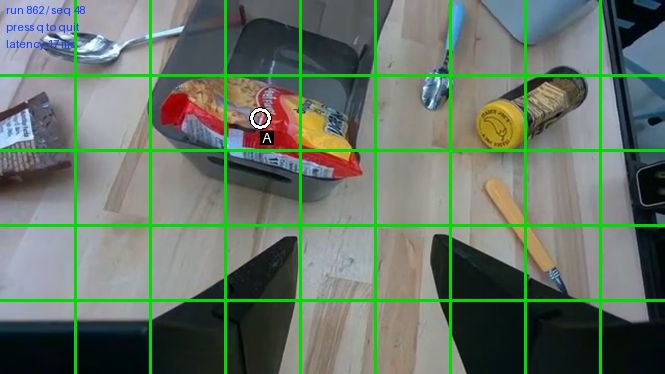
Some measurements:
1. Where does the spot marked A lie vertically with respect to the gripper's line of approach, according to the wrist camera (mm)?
Up 28 millimetres
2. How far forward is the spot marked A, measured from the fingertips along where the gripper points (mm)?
97 millimetres
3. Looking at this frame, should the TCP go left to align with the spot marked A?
Yes
